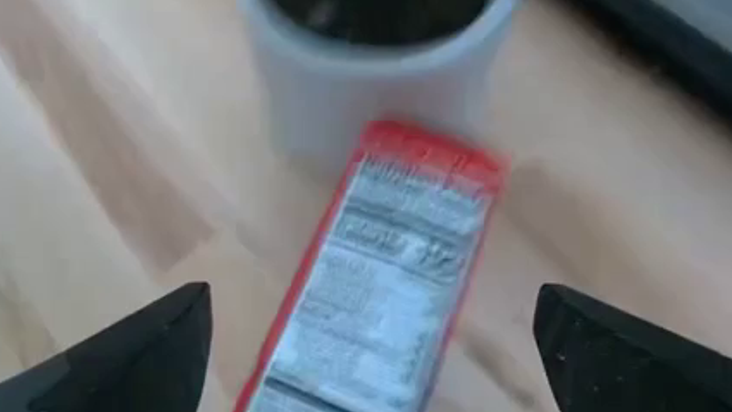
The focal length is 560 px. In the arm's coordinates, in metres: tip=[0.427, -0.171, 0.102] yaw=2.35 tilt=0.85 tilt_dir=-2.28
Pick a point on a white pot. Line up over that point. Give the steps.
White pot: at (340, 83)
Going straight down, the gripper lands at: (379, 401)
Error right in the image: about -0.010 m
Error up in the image: about 0.094 m
Image right, in the arm's axes = (cos(yaw), sin(yaw)) = (cos(2.35), sin(2.35)) = (-0.703, 0.711)
Image up, in the arm's axes = (-sin(yaw), cos(yaw)) = (-0.711, -0.703)
Move = error right * image right + error up * image up = -0.010 * (-0.703, 0.711) + 0.094 * (-0.711, -0.703) = (-0.060, -0.073) m
Goal = tip + move = (0.427, -0.171) + (-0.060, -0.073) = (0.367, -0.244) m
Distance to move = sqrt((-0.060)^2 + (-0.073)^2) = 0.094 m
Lined up to begin with (within 0.02 m)? 0.094 >= 0.02, so no
